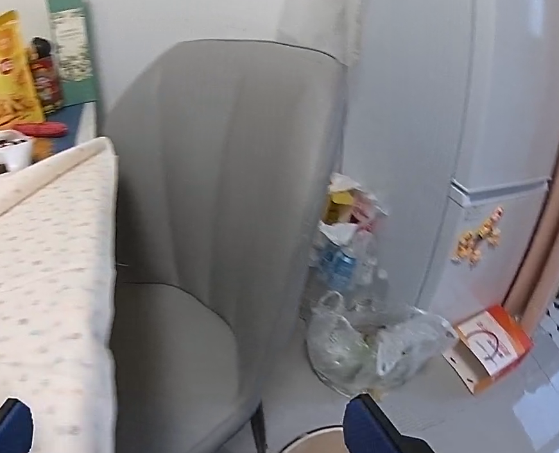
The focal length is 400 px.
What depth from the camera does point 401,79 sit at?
0.95 meters

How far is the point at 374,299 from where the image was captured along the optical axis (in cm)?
117.7

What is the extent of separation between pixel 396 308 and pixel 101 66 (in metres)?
1.08

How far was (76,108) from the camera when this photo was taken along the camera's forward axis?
2.818 ft

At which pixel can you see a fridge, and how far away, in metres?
(443, 38), 0.775 metres

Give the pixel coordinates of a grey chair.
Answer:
[218, 230]

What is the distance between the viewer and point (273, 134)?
1.714 ft

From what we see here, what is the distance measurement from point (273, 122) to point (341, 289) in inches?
26.03

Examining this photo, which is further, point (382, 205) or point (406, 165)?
point (382, 205)

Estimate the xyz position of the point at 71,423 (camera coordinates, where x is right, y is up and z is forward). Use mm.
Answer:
(-136, -131, 213)

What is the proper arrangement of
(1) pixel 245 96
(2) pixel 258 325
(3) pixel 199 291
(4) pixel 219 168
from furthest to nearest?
(3) pixel 199 291, (4) pixel 219 168, (1) pixel 245 96, (2) pixel 258 325

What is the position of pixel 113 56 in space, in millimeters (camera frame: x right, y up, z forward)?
(-413, 476, 928)

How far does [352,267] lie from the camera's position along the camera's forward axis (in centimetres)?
106.2

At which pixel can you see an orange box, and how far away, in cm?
(491, 347), 108.0 cm

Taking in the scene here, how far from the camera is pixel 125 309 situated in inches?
27.51

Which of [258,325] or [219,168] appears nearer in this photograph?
[258,325]

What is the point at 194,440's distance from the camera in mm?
496

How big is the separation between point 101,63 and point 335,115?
76.9 centimetres

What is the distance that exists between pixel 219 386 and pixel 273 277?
0.23 meters

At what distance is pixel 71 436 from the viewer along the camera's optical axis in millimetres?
204
